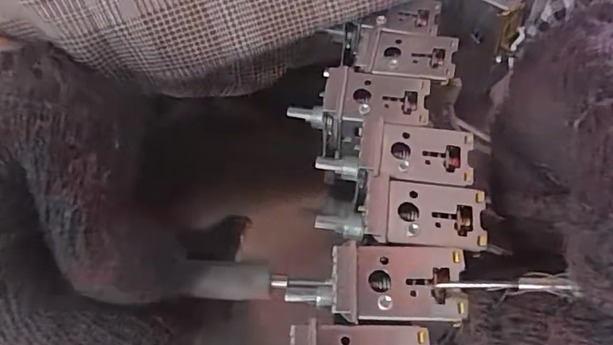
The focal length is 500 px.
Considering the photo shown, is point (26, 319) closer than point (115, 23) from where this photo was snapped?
Yes

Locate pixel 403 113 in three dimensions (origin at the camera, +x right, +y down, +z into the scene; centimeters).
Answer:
(3.5, -2.1, 18.4)

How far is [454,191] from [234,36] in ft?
0.335

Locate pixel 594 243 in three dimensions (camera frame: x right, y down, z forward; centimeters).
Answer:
(6.4, 1.6, 11.2)

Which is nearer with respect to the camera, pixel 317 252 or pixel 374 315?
pixel 374 315

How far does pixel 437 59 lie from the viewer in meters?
0.197

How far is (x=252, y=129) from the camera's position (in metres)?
0.285

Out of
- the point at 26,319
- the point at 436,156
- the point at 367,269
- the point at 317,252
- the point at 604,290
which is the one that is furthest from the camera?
the point at 317,252

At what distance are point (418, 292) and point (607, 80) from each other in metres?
0.076

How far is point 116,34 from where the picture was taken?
7.33 inches

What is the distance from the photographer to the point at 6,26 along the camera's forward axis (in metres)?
0.207

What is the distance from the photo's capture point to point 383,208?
160 mm

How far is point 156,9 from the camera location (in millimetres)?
186

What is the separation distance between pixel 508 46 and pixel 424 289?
13.9 centimetres

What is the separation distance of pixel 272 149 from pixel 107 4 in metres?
0.127

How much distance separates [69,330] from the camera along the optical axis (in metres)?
0.128

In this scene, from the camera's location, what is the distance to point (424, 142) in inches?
6.92

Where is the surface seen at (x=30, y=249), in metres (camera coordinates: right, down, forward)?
(-0.076, 0.021, 0.139)

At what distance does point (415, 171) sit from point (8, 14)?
0.562 ft

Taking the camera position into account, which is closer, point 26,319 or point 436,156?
point 26,319

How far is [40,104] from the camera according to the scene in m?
0.152

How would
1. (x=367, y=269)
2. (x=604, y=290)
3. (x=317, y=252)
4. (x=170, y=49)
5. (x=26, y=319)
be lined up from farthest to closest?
1. (x=317, y=252)
2. (x=170, y=49)
3. (x=367, y=269)
4. (x=26, y=319)
5. (x=604, y=290)

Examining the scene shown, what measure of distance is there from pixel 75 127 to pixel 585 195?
0.465ft
